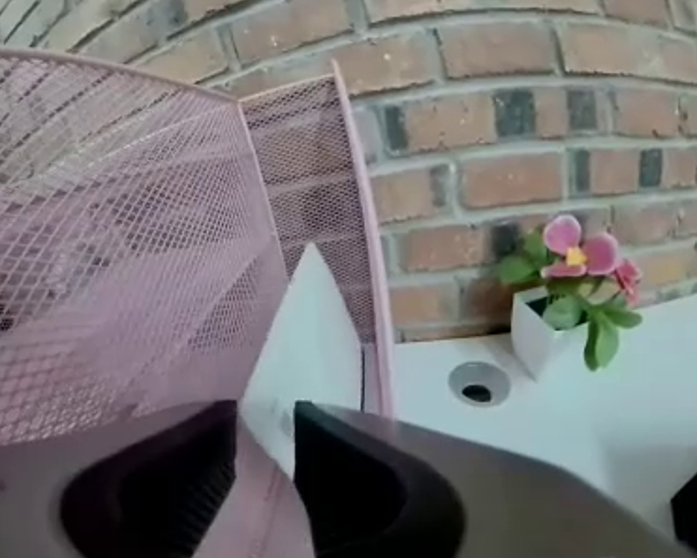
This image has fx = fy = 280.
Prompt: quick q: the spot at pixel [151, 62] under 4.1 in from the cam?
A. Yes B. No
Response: B. No

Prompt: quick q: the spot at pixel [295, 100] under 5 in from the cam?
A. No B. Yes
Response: A. No

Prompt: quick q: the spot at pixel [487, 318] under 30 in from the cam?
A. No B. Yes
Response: B. Yes

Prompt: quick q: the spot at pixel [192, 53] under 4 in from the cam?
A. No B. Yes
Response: A. No

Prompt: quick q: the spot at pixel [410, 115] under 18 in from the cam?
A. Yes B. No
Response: A. Yes

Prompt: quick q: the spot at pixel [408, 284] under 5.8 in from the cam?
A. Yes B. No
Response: B. No

